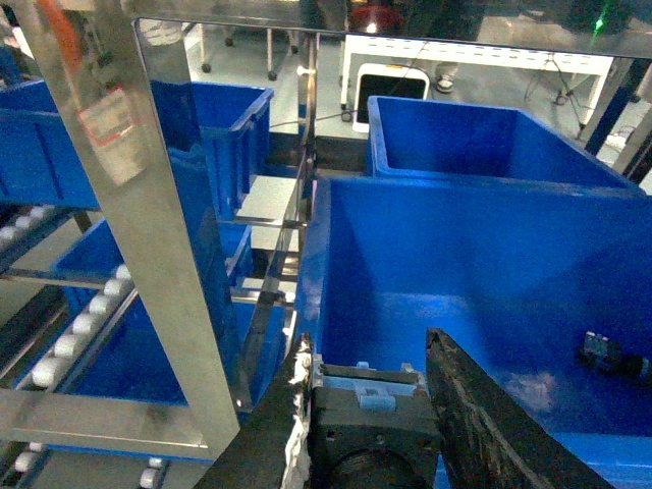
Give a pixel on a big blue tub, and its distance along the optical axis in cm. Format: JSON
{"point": [317, 265], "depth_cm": 34}
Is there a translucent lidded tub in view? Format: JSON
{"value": false}
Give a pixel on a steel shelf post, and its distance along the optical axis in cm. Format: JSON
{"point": [154, 225], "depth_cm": 18}
